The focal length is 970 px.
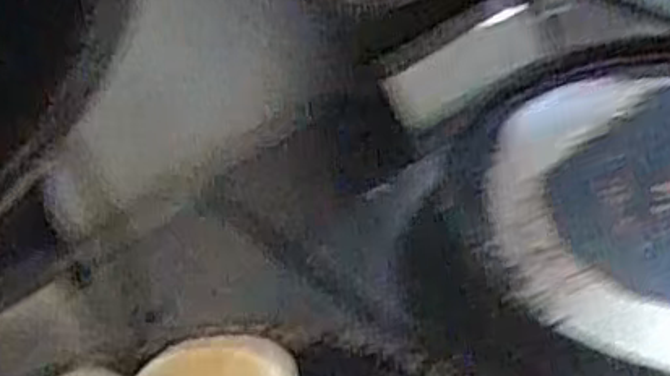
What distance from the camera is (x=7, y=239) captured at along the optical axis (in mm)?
867

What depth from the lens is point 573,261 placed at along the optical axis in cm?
93.2

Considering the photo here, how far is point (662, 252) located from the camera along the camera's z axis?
0.994 metres

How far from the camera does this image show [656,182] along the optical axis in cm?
94.9

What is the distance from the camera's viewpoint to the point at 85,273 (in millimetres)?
965

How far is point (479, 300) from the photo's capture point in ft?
3.023

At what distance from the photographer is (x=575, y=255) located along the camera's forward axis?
93.7cm

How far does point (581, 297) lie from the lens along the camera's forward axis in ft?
3.034

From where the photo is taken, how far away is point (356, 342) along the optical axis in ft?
2.834
